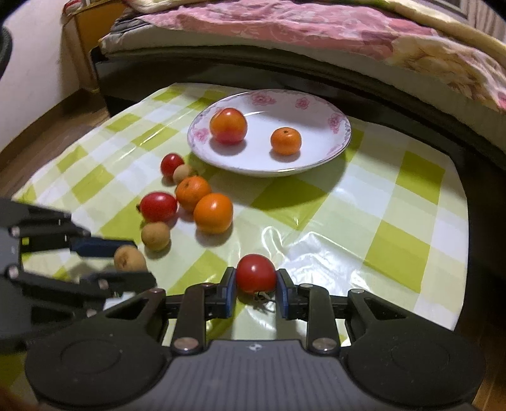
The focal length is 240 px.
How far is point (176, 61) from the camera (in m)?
0.39
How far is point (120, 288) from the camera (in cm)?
13.6
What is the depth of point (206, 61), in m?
0.35
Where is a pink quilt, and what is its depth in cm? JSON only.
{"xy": [284, 22], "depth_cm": 21.8}
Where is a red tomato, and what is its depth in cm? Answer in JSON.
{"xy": [255, 273], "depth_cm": 13.6}
